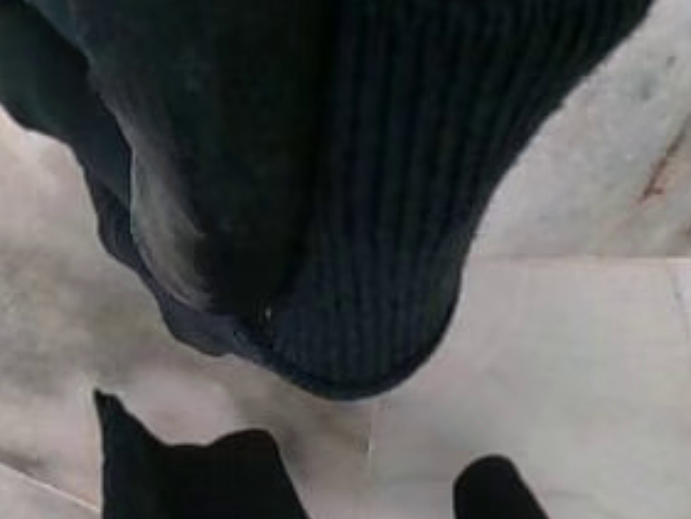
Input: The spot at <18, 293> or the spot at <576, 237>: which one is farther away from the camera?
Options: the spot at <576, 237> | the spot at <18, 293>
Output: the spot at <576, 237>
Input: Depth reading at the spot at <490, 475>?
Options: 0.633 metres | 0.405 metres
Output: 0.633 metres
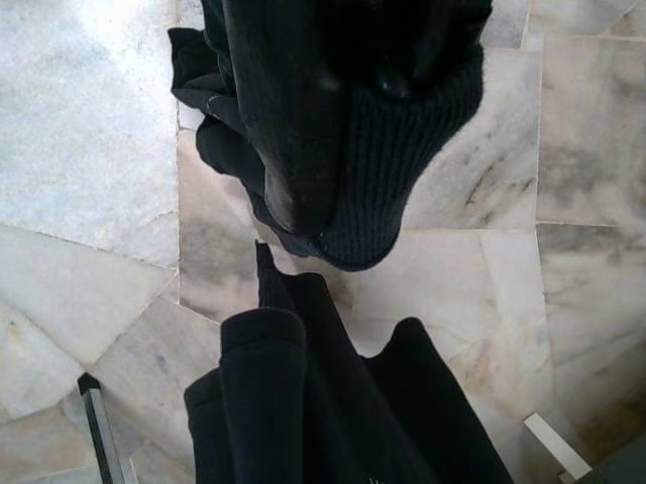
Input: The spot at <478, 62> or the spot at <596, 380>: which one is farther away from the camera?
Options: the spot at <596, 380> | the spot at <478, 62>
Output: the spot at <596, 380>
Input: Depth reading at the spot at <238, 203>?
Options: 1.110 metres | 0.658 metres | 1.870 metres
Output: 0.658 metres
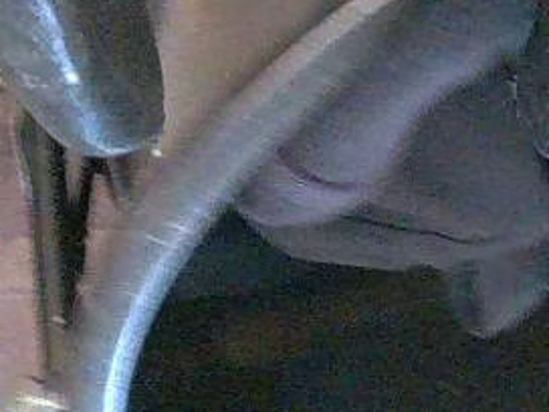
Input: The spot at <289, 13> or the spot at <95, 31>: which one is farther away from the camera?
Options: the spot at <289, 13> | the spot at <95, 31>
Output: the spot at <289, 13>
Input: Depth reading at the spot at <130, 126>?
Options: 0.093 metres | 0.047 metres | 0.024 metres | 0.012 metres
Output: 0.093 metres
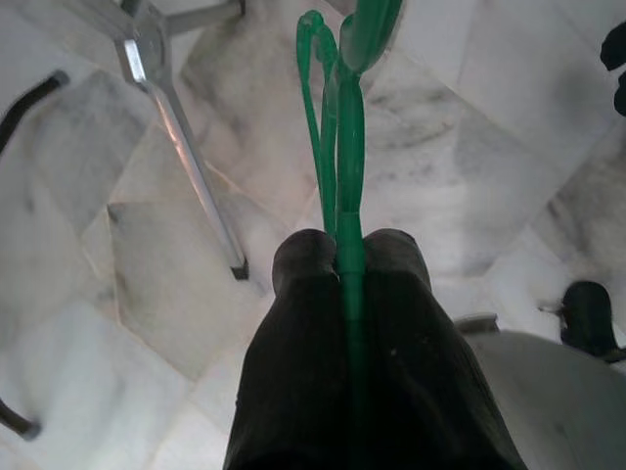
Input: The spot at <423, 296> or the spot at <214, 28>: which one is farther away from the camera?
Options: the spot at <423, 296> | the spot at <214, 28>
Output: the spot at <214, 28>
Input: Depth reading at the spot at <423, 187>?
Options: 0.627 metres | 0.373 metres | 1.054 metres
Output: 0.627 metres
